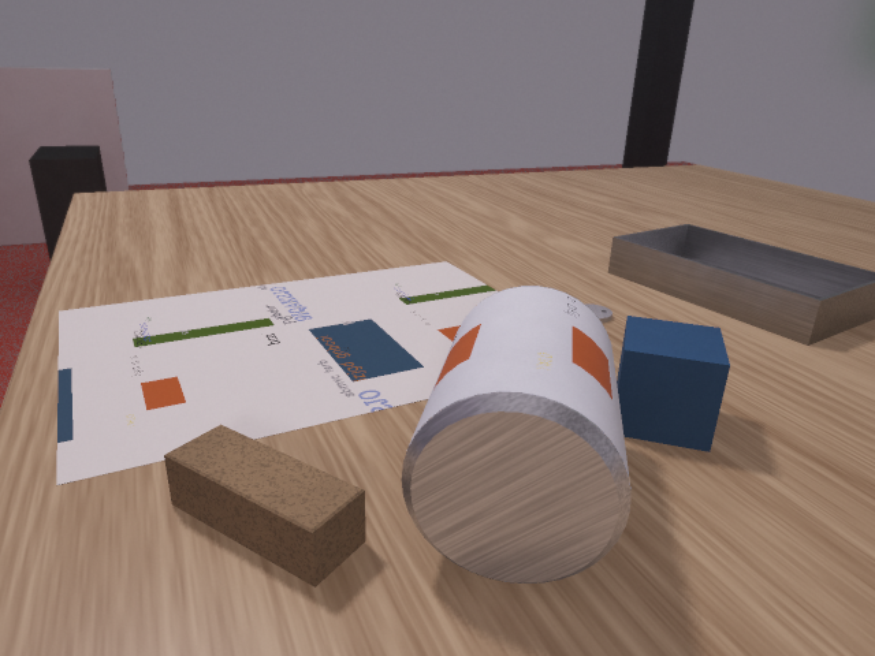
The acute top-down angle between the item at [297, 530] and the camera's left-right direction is 33 deg.
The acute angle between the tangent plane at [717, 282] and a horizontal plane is 90 deg.
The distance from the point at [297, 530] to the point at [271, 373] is 16.0 centimetres.
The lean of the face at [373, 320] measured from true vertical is 90 deg.
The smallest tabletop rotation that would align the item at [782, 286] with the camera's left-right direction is 56 deg.
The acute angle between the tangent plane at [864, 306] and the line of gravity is 0 deg.
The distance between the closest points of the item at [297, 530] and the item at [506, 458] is 1.7 centimetres.
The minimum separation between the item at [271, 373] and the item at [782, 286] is 11.3 centimetres.
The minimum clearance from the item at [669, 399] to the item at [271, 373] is 3.6 centimetres.
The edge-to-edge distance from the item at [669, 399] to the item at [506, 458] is 0.7 centimetres.
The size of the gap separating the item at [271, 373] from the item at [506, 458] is 3.1 centimetres.
